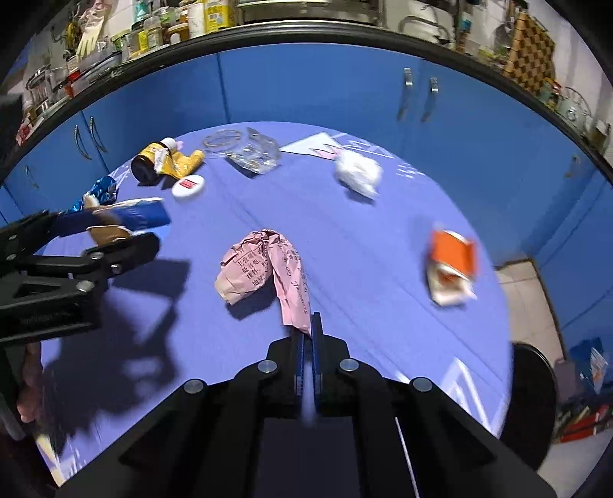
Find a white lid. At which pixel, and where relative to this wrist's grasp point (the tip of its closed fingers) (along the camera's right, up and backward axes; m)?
[188, 187], offset (-0.129, 0.115, -0.095)

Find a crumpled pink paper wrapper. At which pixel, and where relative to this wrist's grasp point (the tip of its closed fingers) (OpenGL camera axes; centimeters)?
(264,264), offset (-2.6, 3.4, -0.9)

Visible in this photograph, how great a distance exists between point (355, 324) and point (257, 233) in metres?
0.088

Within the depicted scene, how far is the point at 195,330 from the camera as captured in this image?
5.82 inches

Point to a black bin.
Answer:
(532, 398)

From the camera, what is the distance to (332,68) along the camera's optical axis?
31.3 centimetres

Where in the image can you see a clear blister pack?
(254, 153)

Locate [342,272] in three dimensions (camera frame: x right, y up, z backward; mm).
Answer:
(27, -10, -178)

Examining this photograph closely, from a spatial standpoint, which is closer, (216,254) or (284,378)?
(284,378)

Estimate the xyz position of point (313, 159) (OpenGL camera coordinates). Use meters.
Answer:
(0.009, 0.124, -0.272)

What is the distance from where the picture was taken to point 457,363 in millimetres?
132

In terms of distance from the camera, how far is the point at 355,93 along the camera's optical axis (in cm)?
35.4

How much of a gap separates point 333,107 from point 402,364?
0.436m

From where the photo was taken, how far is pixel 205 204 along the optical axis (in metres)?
0.223

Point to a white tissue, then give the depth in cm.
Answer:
(358,172), 21.5 cm

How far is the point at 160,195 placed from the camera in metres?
0.237

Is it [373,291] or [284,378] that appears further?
[373,291]

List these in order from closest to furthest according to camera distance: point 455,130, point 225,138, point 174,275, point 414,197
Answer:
point 174,275, point 414,197, point 225,138, point 455,130

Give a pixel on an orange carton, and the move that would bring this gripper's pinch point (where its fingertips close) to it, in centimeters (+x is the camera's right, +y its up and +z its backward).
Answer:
[450, 266], offset (10.3, 3.2, -1.8)

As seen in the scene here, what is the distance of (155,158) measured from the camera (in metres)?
0.220

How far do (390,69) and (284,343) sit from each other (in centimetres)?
46.8

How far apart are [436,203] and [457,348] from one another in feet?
0.532

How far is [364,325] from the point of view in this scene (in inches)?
6.01
